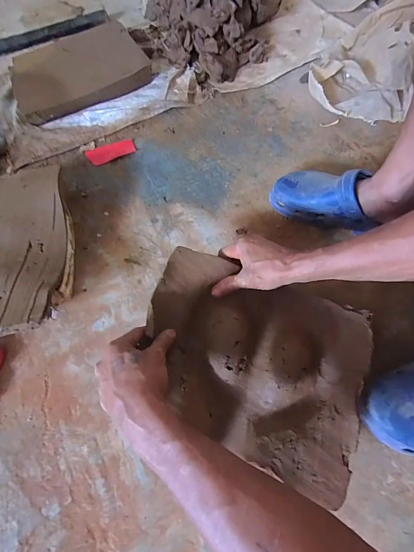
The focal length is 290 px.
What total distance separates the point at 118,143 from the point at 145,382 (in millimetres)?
580

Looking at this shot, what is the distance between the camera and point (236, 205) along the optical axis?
597 millimetres

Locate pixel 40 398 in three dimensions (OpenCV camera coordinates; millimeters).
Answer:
(-258, 189, 453)

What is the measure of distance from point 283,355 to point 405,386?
0.16m

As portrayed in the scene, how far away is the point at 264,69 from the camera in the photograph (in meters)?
0.77

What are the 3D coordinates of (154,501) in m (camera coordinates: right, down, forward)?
(-0.070, 0.299, 0.389)

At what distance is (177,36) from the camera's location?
0.75 metres

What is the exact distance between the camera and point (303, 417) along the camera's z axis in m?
0.38

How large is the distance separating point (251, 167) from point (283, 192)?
0.443ft

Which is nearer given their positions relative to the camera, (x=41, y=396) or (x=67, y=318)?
(x=41, y=396)

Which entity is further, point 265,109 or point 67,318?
point 265,109

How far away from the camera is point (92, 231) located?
0.59 meters

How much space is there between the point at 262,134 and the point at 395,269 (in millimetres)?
478

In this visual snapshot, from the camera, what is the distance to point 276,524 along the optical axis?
0.22m

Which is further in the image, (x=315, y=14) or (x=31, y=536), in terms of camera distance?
(x=315, y=14)

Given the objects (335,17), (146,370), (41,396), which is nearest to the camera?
(146,370)

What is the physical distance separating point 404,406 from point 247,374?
0.668 feet

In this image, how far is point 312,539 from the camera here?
0.21m

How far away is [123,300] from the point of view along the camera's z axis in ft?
1.70

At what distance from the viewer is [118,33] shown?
808 mm

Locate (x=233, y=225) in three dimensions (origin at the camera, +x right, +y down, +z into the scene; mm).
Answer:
(52, -98, 573)

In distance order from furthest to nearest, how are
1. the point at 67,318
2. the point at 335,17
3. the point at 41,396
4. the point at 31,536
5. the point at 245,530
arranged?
1. the point at 335,17
2. the point at 67,318
3. the point at 41,396
4. the point at 31,536
5. the point at 245,530

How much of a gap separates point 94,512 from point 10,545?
0.11 meters
